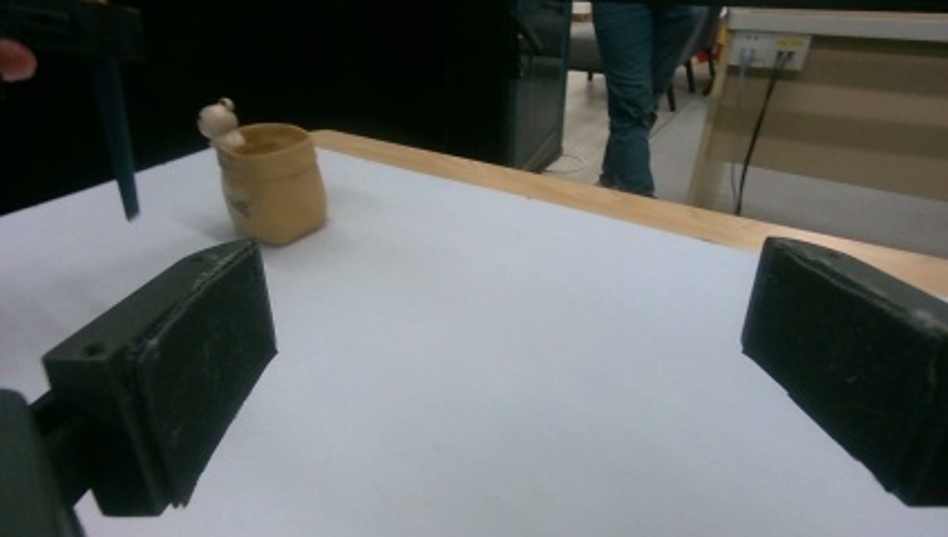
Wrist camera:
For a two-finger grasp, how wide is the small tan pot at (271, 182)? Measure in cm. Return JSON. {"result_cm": 7.6}
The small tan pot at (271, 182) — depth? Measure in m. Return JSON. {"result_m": 0.363}
